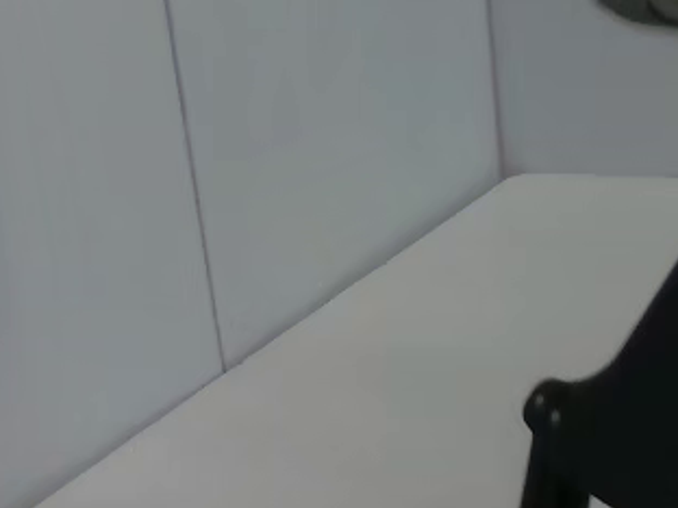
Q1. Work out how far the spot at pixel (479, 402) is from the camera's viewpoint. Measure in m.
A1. 0.691 metres.

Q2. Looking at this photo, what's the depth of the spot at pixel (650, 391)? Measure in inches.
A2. I'd say 16.0 inches.

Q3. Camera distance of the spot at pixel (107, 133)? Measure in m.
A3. It's about 0.659 metres away.

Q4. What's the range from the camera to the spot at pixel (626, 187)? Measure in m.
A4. It's roughly 1.010 metres from the lens.

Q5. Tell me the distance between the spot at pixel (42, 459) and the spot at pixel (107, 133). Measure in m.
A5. That's roughly 0.165 metres.

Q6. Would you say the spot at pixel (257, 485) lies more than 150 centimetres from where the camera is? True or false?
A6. False.

